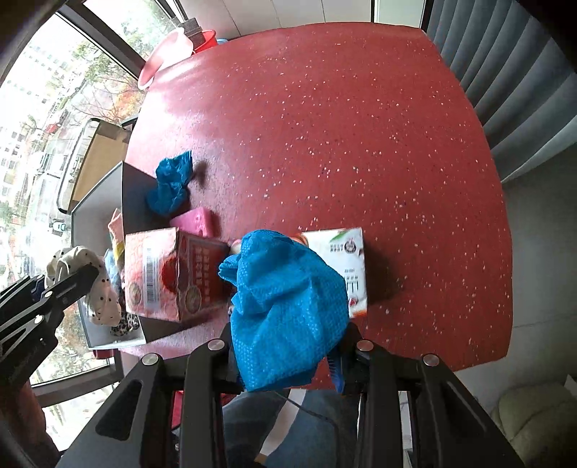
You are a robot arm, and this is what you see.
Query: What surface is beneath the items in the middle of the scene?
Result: A dark red tabletop
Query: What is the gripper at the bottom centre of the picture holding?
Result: A crumpled blue cloth
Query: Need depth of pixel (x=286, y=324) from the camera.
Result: About 0.075 metres.
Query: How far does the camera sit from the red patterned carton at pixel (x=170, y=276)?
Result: About 0.160 metres.
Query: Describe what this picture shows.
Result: A black robot gripper holds a crumpled blue cloth over a red table, with a patterned box, a pink item, another blue cloth and a grey bin of items nearby.
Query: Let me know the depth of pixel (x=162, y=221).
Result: About 0.337 metres.
